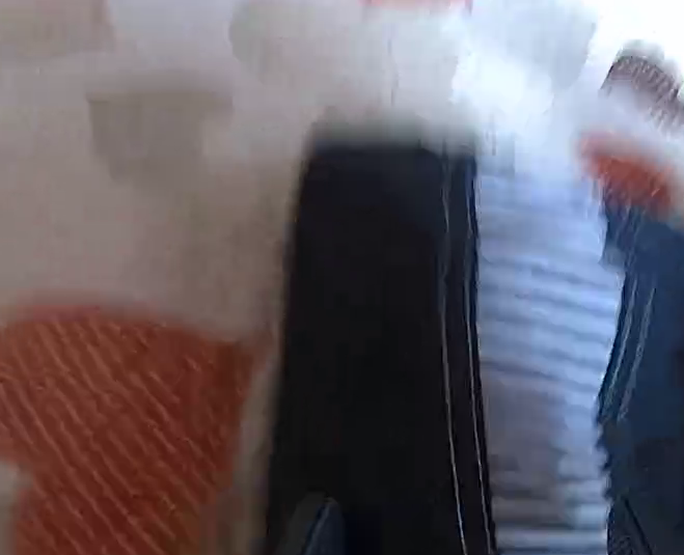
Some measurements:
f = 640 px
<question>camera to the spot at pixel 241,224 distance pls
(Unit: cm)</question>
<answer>Roughly 20.9 cm.</answer>
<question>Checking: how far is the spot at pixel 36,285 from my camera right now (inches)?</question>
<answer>That's 7.2 in.</answer>
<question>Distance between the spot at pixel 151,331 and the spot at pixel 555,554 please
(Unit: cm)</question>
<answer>My estimate is 12.5 cm.</answer>
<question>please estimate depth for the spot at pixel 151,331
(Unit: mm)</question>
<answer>Around 181 mm.</answer>
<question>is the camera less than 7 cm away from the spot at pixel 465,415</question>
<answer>No</answer>
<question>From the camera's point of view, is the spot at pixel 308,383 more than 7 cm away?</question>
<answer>Yes</answer>
